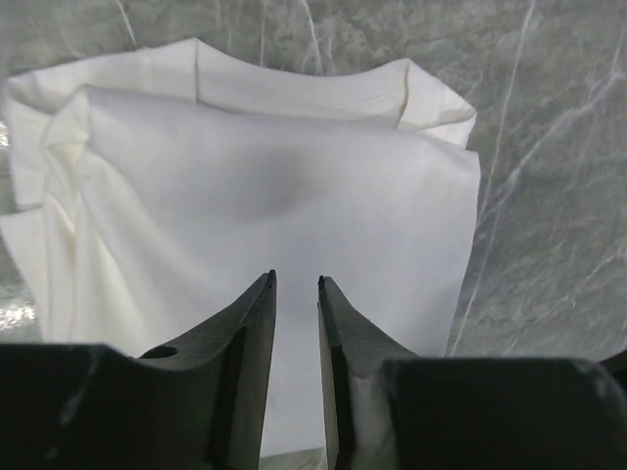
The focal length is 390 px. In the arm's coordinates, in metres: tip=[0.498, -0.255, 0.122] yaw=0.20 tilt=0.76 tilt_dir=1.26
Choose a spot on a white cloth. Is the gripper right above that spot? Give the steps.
White cloth: pixel (160, 198)
Where the gripper would land: (246, 240)
Error right in the image ~ -0.044 m
Error up in the image ~ 0.026 m
Image right, in the arm's axes = (cos(yaw), sin(yaw)) = (cos(0.20), sin(0.20)) = (0.980, 0.199)
Image up, in the arm's axes = (-sin(yaw), cos(yaw)) = (-0.199, 0.980)
Move = error right * image right + error up * image up = -0.044 * (0.980, 0.199) + 0.026 * (-0.199, 0.980) = (-0.048, 0.017) m
New position = tip + move = (0.498, -0.255) + (-0.048, 0.017) = (0.450, -0.238) m
Length of the move = sqrt((-0.048)**2 + 0.017**2) = 0.051 m
Lined up (within 0.02 m)? 0.051 >= 0.02, so no
